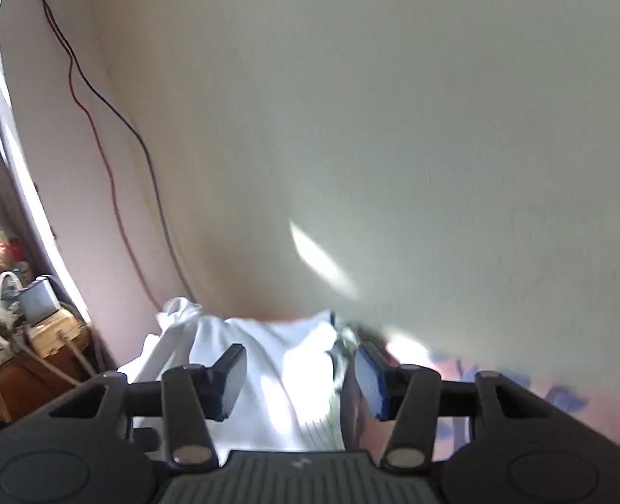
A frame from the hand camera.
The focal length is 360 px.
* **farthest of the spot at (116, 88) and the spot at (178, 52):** the spot at (116, 88)
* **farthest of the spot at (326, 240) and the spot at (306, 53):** the spot at (326, 240)
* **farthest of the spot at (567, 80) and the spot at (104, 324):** the spot at (104, 324)
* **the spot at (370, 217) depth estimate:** 30.0 cm
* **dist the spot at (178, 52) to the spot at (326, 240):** 26.9 cm
